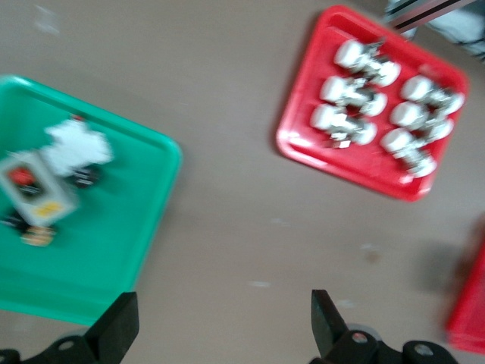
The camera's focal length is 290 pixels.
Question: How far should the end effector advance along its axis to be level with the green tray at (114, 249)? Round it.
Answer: 12 inches

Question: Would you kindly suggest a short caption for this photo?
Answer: Gripper above trays of parts

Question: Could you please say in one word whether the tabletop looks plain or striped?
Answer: Plain

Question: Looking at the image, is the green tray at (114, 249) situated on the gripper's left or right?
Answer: Left

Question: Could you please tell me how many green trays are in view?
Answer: Just one

